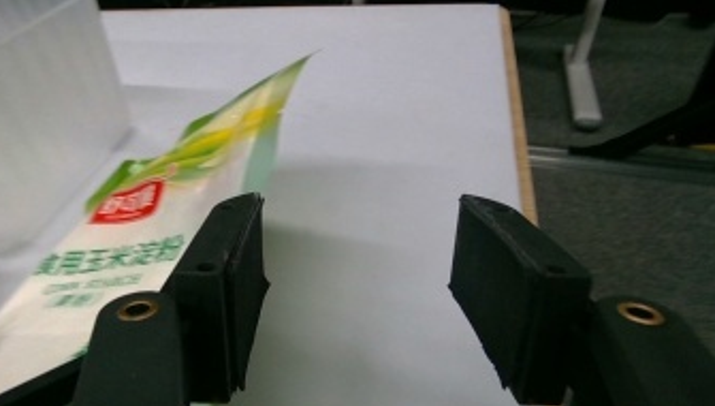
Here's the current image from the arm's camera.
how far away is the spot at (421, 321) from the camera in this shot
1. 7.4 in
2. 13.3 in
1.
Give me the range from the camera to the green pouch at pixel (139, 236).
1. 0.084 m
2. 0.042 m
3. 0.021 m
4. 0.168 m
4.
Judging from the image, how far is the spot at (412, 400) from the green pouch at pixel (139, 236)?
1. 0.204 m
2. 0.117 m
2.
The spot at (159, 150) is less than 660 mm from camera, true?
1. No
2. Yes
2.
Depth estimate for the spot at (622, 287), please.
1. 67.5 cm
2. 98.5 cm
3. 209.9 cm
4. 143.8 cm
2.
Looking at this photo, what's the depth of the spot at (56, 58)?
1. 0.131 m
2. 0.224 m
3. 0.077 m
2.
